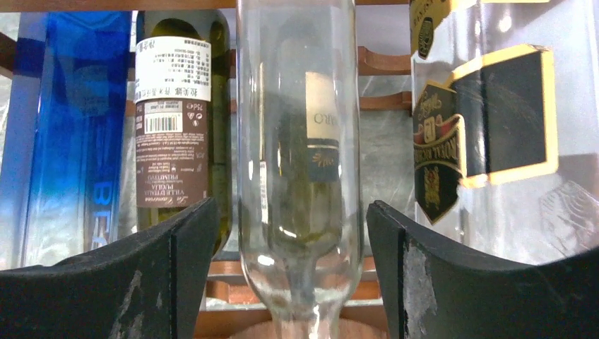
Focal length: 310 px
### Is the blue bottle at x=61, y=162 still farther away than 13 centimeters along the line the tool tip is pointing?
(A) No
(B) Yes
A

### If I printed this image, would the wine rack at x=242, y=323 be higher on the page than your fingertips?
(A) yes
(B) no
B

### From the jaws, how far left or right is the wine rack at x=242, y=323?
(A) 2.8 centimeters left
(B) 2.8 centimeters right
A

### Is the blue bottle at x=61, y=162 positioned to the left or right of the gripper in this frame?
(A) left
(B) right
A

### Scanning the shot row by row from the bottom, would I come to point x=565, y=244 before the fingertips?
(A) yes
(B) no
A

